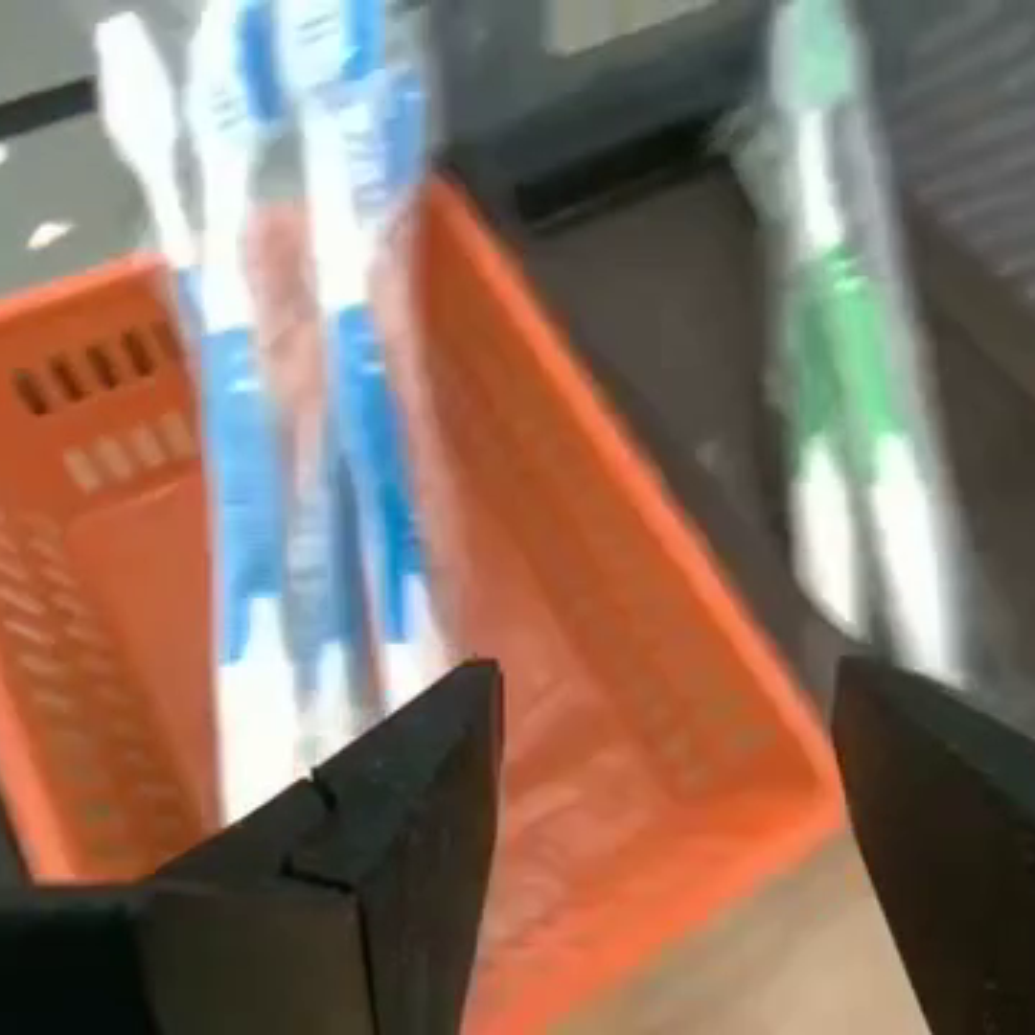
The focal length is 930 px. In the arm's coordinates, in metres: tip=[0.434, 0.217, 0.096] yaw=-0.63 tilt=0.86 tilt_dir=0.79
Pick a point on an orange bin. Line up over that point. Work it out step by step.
Orange bin: at (668, 757)
Going straight down, the gripper lands at: (550, 837)
Gap right in the image ≈ 0.022 m
Gap up in the image ≈ 0.015 m
Image right, in the arm's axes = (cos(yaw), sin(yaw)) = (cos(-0.63), sin(-0.63)) = (0.808, -0.589)
Image up, in the arm's axes = (-sin(yaw), cos(yaw)) = (0.589, 0.808)
Move = gap right × image right + gap up × image up = 0.022 × (0.808, -0.589) + 0.015 × (0.589, 0.808) = (0.027, -0.001) m
New position = tip + move = (0.434, 0.217) + (0.027, -0.001) = (0.461, 0.216) m
Length of the move = √(0.027² + (-0.001)²) = 0.027 m
Lined up to begin with (within 0.02 m)? 0.027 ≥ 0.02, so no
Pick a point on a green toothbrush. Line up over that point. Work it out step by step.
Green toothbrush: at (872, 513)
Going straight down, the gripper lands at: (550, 837)
Gap right in the image ≈ 0.066 m
Gap up in the image ≈ 0.066 m
Image right, in the arm's axes = (cos(yaw), sin(yaw)) = (cos(-0.63), sin(-0.63)) = (0.808, -0.589)
Image up, in the arm's axes = (-sin(yaw), cos(yaw)) = (0.589, 0.808)
Move = gap right × image right + gap up × image up = 0.066 × (0.808, -0.589) + 0.066 × (0.589, 0.808) = (0.092, 0.014) m
New position = tip + move = (0.434, 0.217) + (0.092, 0.014) = (0.526, 0.231) m
Length of the move = √(0.092² + 0.014²) = 0.093 m
Lined up to begin with (within 0.02 m)? 0.093 ≥ 0.02, so no
